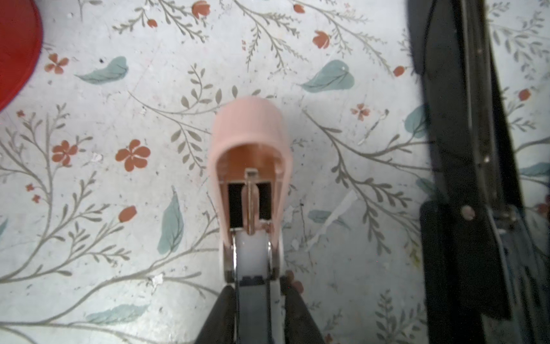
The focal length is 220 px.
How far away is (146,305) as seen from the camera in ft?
0.33

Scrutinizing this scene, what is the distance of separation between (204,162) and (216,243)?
42mm

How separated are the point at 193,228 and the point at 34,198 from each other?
0.08 metres

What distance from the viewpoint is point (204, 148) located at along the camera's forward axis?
11.9cm

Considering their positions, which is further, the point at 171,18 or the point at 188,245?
the point at 171,18

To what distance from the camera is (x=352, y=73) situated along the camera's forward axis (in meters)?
0.14

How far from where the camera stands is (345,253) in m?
0.12

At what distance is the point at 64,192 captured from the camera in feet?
0.35

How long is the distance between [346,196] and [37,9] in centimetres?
20.7

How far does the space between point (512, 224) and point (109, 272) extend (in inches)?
7.44

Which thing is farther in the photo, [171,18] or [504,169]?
[171,18]

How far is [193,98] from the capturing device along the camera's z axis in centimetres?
12.3

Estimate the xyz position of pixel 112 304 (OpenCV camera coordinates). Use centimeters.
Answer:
(-7.9, 6.1, 10.0)

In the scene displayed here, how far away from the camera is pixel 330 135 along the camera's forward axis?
0.13 meters

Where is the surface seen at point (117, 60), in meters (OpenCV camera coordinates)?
(-0.092, -0.060, 0.121)

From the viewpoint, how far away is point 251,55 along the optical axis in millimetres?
132

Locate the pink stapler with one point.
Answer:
[249,130]
